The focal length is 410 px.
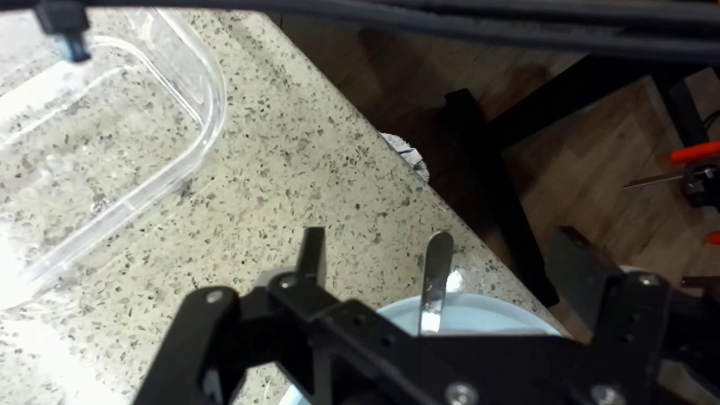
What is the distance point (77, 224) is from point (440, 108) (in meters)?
1.150

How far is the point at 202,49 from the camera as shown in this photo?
26.8 cm

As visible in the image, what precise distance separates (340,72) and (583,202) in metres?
0.871

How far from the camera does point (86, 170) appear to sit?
240 millimetres

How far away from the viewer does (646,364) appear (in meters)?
0.076

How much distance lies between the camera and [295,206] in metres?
0.266

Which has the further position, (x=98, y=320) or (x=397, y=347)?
(x=98, y=320)

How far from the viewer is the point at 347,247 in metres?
0.270

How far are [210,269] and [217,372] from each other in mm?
174

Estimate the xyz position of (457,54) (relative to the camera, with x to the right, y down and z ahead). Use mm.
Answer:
(299, -472, 1310)

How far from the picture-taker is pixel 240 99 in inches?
10.58

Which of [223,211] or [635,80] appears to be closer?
[223,211]

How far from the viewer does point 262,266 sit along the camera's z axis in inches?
10.06

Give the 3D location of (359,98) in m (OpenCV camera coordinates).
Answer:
(-0.011, -0.308, 1.212)

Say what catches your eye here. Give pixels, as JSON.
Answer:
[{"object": "spoon", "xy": [437, 277]}]

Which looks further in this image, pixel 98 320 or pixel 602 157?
pixel 602 157

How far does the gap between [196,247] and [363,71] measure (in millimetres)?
1068

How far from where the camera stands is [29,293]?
22.5 centimetres
